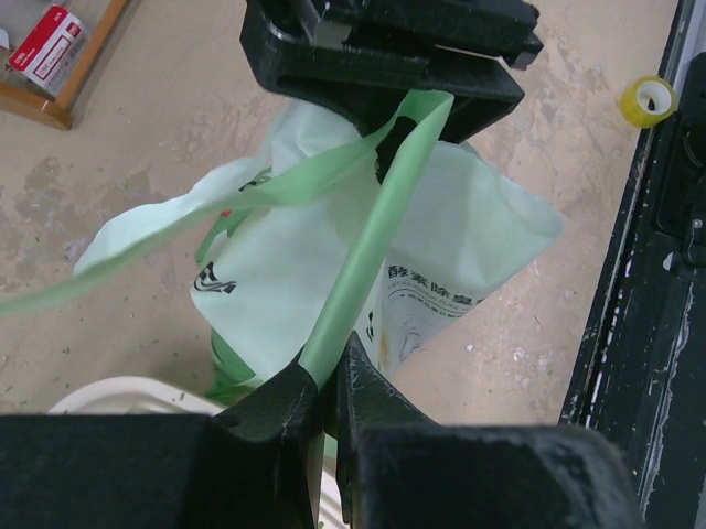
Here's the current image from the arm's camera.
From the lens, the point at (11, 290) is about 37.1 cm away.
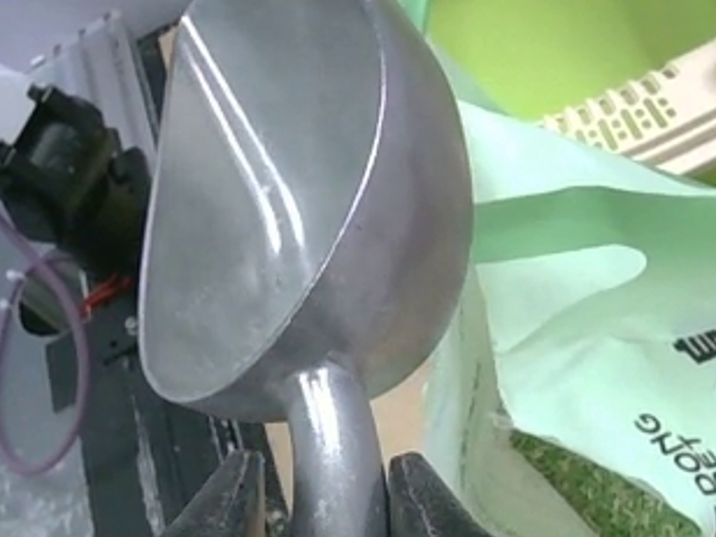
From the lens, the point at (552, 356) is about 27.6 cm away.
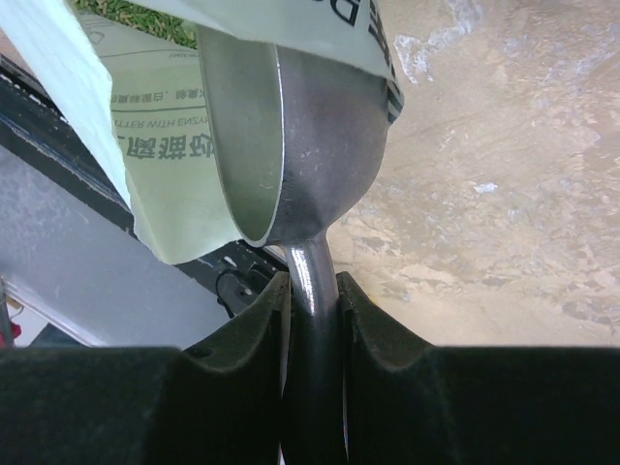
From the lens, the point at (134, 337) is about 69.0 cm away.
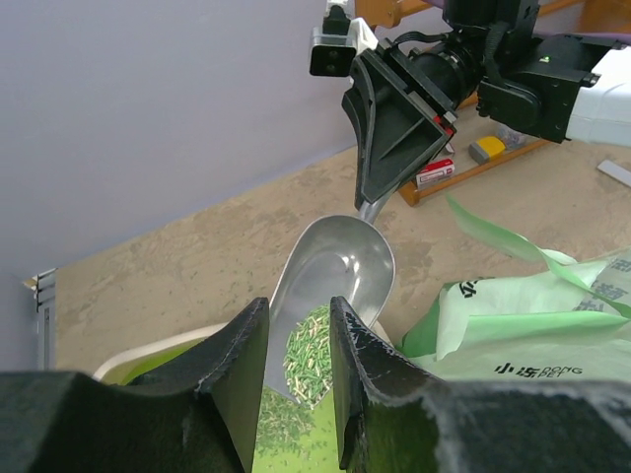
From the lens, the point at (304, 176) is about 74.1 cm away.
